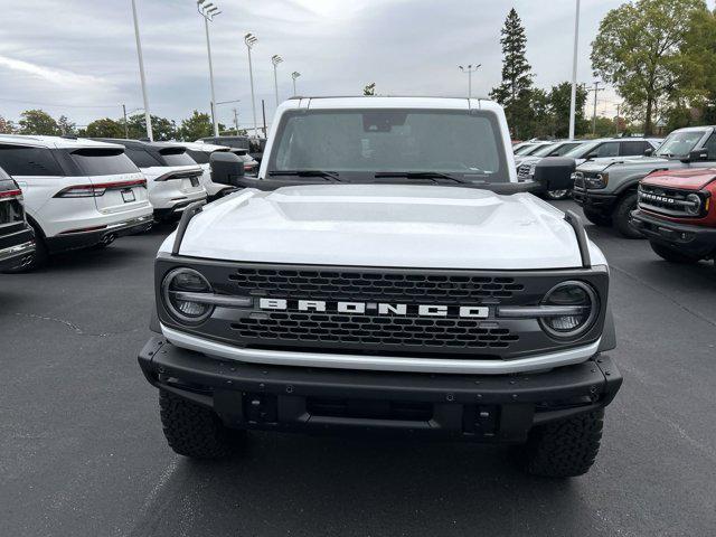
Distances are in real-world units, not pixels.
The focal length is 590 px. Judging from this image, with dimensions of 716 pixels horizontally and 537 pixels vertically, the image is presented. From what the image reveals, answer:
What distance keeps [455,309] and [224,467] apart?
63.3 inches

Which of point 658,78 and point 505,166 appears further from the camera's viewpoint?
point 658,78

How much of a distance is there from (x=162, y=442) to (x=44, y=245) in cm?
567

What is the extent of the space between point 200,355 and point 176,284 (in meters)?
0.32

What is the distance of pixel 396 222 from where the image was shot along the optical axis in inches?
101

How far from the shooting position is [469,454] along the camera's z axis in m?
3.19

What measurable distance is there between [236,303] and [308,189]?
4.17ft

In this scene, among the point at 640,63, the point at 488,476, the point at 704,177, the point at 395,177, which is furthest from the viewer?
the point at 640,63

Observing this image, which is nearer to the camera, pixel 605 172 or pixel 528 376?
pixel 528 376

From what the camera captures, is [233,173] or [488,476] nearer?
[488,476]

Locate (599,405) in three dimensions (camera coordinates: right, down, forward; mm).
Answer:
(975, 554, 2373)

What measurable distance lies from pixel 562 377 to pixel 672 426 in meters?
1.71

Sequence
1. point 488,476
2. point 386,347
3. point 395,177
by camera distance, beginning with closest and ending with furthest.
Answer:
point 386,347 → point 488,476 → point 395,177

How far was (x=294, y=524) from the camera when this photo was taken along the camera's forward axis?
2.64 m

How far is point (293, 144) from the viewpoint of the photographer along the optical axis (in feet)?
13.3

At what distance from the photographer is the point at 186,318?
2.43 metres

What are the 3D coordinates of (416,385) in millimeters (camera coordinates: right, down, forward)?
(226, 450, 2258)

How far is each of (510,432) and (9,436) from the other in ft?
9.51

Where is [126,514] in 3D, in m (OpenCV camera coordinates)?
(-1.07, 1.13, 2.71)

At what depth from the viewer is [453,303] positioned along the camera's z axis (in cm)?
226

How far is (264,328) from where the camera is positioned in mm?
2363

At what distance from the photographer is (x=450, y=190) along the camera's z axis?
342 cm

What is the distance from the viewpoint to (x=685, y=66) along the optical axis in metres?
40.6
